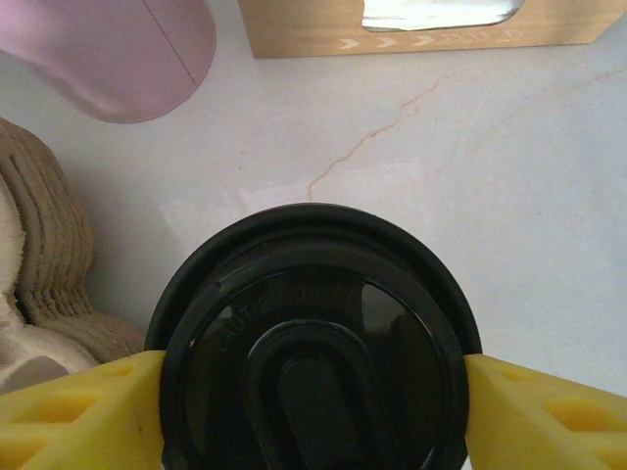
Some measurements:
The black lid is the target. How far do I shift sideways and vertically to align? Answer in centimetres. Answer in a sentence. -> Move 0.0 centimetres left and 1.6 centimetres up.
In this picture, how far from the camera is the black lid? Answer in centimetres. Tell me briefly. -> Close to 8.3 centimetres.
